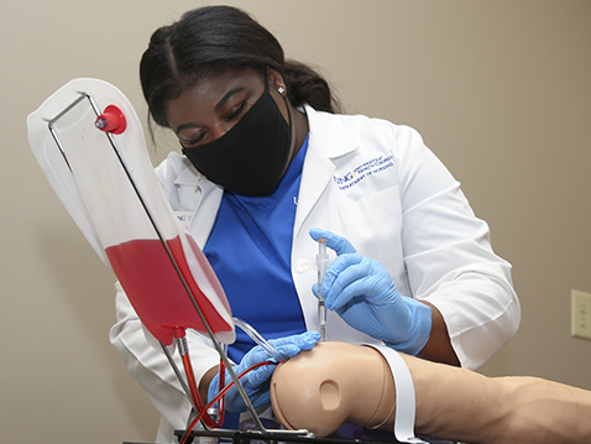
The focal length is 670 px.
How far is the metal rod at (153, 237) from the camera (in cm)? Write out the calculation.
Endpoints: (82, 78), (259, 429)
Actual size ≈ 41.4 cm
Size in pixels = √((259 − 82)² + (429 − 78)²) = 393 px
Distance from the camera = focal length × actual size / size in pixels = 670 × 41.4 / 393 = 70.6 cm
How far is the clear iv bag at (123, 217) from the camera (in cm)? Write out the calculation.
Endpoints: (88, 78), (220, 341)
Actual size ≈ 32.1 cm
Size in pixels = √((220 − 88)² + (341 − 78)²) = 294 px
Distance from the camera = focal length × actual size / size in pixels = 670 × 32.1 / 294 = 73.2 cm
